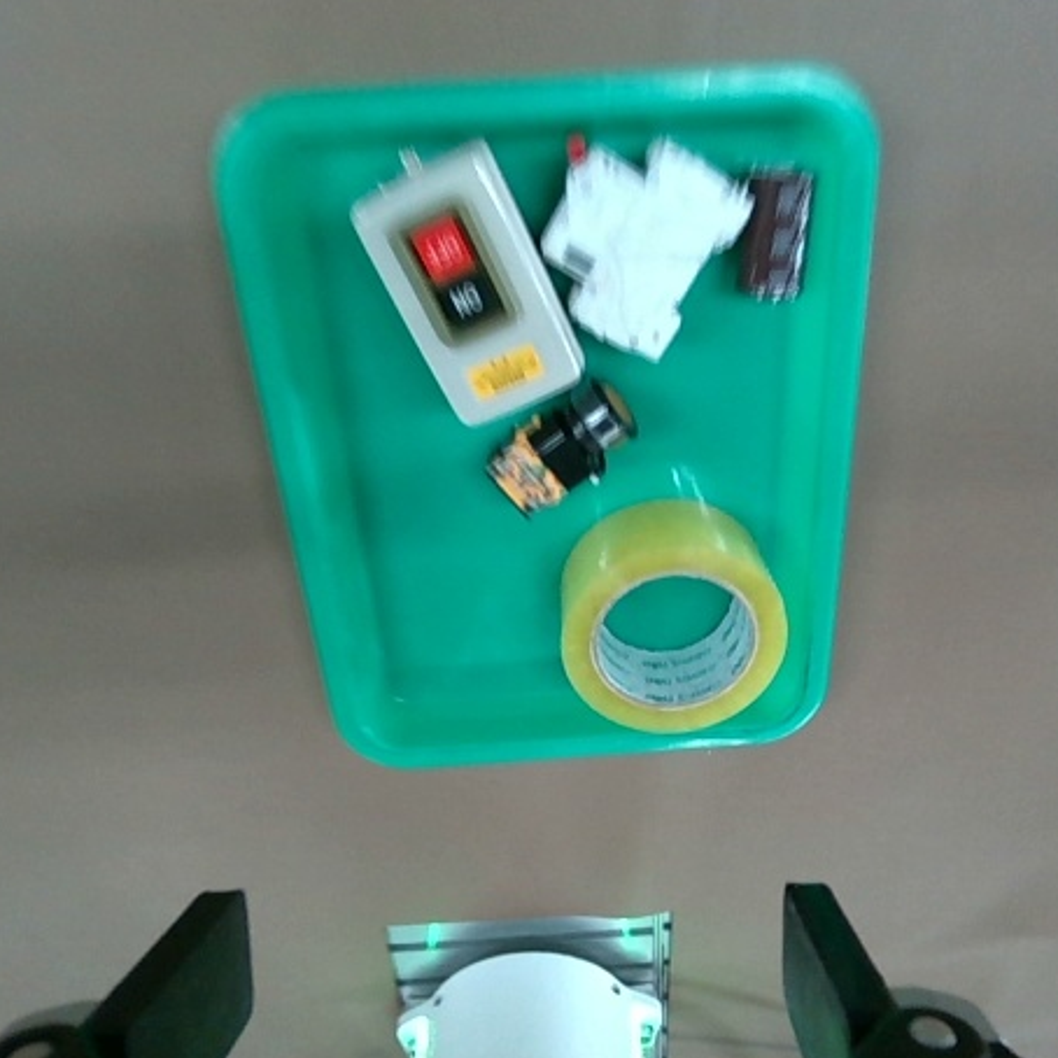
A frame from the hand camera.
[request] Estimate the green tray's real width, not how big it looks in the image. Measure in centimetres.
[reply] about 26.5 centimeters
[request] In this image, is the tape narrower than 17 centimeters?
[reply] yes
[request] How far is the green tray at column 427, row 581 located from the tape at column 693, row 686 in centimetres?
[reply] about 14.9 centimeters
